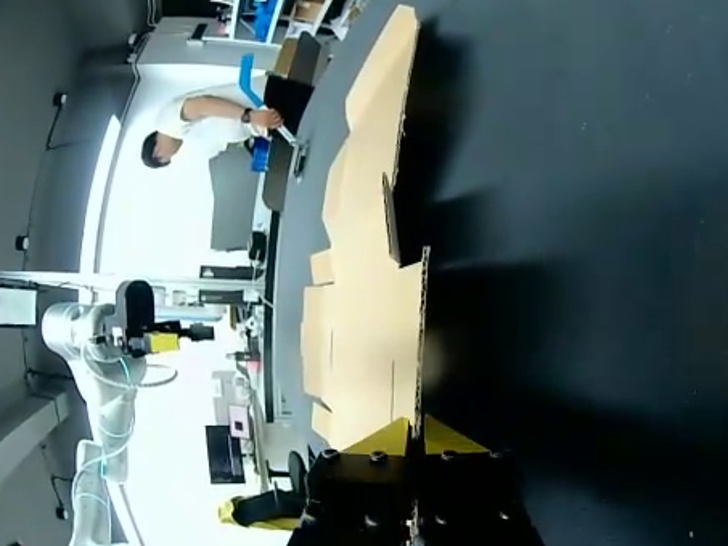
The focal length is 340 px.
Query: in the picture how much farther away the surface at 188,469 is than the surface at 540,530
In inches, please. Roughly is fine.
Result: 101
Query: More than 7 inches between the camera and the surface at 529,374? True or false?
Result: False
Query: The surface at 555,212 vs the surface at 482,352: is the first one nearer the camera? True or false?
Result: True
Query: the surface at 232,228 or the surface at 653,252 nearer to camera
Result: surface at 653,252
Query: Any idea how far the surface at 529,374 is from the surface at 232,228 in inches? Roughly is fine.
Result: 127
